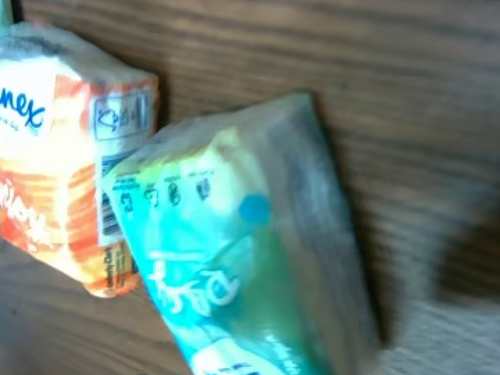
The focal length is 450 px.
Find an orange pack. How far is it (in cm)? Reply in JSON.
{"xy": [57, 104], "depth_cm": 10.5}
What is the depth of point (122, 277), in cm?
14.2
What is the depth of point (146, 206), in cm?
9.5
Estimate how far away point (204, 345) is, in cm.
10.5
